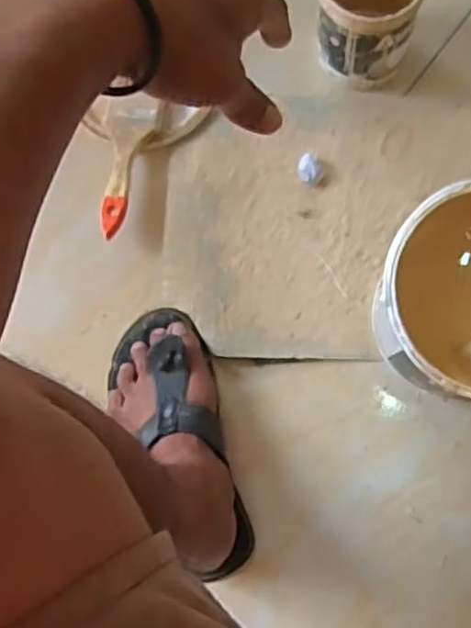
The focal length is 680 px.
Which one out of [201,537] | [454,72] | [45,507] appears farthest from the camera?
[454,72]

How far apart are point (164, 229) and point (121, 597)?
0.500m

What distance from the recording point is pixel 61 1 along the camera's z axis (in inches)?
10.08

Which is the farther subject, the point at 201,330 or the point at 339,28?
the point at 201,330

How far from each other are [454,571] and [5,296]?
0.594m

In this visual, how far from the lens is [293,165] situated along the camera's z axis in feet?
2.509

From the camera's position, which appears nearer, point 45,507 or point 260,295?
point 45,507

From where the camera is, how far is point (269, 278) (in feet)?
2.429

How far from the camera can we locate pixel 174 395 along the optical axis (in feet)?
2.253

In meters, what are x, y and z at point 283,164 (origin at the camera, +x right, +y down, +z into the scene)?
(0.056, -0.170, 0.766)

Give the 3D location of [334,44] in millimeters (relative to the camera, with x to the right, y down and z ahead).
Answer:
(104, -282, 697)

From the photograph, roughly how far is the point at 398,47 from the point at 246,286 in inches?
11.85

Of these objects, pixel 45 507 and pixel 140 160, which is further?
pixel 140 160

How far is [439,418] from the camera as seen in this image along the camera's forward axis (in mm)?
703

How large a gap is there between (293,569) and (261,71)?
552mm

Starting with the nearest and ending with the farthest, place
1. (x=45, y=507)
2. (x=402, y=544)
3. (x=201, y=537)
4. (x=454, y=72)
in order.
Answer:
(x=45, y=507) < (x=201, y=537) < (x=402, y=544) < (x=454, y=72)

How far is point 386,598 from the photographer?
0.690m

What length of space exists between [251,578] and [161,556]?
37.6 cm

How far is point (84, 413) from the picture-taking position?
0.398 m

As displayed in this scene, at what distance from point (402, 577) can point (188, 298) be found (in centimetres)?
36.6

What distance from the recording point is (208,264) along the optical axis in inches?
29.20

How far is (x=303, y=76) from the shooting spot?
0.780 metres

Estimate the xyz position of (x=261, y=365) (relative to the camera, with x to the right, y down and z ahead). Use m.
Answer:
(0.030, 0.056, 0.740)
